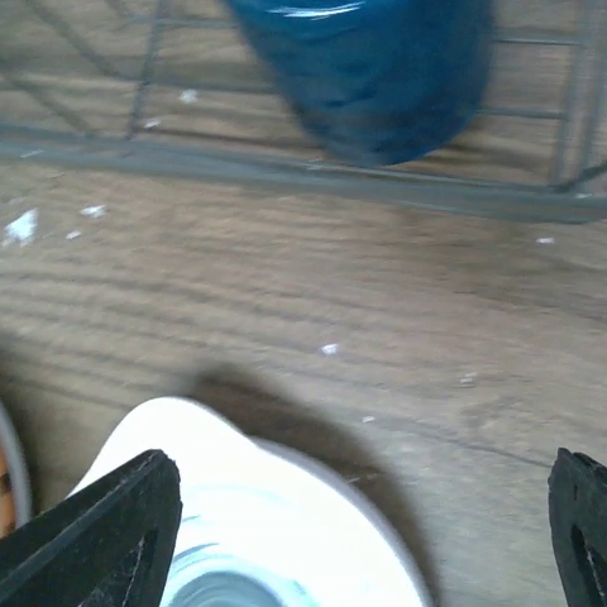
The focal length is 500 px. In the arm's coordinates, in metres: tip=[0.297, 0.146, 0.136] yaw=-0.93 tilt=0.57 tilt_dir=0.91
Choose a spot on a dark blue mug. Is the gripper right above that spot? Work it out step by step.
Dark blue mug: at (382, 79)
Where the gripper would land: (412, 413)
Offset right in the image ≈ -0.001 m
Offset up in the image ≈ 0.107 m
Image right, in the arm's axes = (cos(yaw), sin(yaw)) = (cos(-0.93), sin(-0.93)) = (0.598, -0.802)
Image up, in the arm's axes = (-sin(yaw), cos(yaw)) = (0.802, 0.598)
Move = offset right * image right + offset up * image up = -0.001 * (0.598, -0.802) + 0.107 * (0.802, 0.598) = (0.085, 0.065) m
Goal = tip + move = (0.297, 0.146) + (0.085, 0.065) = (0.382, 0.211) m
Length of the move = sqrt(0.085^2 + 0.065^2) = 0.107 m
Lined up (within 0.02 m)? 0.107 >= 0.02, so no
